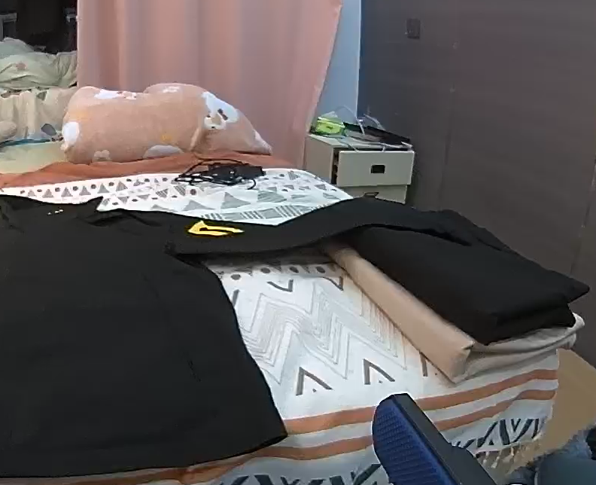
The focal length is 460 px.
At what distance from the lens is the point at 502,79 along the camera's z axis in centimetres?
157.8

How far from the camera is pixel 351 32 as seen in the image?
218.9cm

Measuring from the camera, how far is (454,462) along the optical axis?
0.278ft

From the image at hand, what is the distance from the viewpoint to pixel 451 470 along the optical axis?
0.082 meters

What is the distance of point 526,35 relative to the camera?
4.695 ft

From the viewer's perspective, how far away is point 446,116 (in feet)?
6.168

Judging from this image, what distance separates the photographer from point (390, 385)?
37.6 cm

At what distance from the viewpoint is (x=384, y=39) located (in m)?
2.150
